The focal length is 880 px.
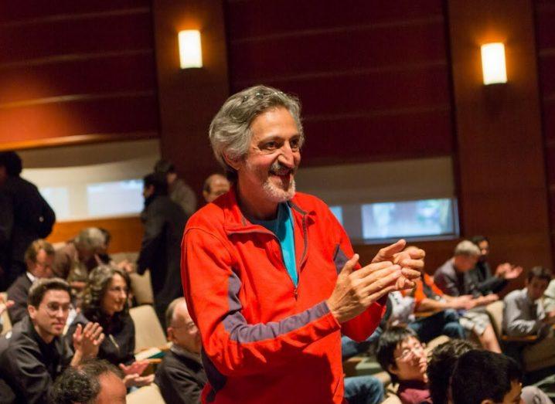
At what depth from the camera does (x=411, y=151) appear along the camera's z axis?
288 inches

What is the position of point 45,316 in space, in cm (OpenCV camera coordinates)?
(-103, 51, 391)

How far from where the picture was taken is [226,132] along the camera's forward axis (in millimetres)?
1795

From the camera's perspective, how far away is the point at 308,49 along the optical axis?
743 centimetres

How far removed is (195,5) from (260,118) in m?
5.75

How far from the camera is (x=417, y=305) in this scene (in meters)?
5.81

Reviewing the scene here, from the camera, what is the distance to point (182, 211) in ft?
19.1

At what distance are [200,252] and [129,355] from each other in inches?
115

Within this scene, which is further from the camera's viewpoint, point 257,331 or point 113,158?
point 113,158

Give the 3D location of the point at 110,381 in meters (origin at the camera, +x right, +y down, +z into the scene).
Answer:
(-0.46, 0.50, 2.42)

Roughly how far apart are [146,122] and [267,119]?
19.4 ft

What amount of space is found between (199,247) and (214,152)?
26 centimetres

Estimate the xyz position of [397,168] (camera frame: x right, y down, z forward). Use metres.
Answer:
(1.00, -0.28, 7.33)

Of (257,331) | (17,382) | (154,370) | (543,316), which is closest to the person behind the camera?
(257,331)

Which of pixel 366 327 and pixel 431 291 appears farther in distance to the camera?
pixel 431 291

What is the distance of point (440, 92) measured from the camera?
7.29 metres

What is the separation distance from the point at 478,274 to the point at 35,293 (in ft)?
12.2

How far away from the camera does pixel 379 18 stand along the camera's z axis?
733 cm

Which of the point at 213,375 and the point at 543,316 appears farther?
the point at 543,316

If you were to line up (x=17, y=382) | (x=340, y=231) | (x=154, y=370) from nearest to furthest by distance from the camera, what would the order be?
(x=340, y=231)
(x=17, y=382)
(x=154, y=370)

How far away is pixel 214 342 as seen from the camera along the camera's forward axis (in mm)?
1621

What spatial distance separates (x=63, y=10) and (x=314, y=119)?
2370mm

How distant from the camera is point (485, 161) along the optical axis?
7.10 metres
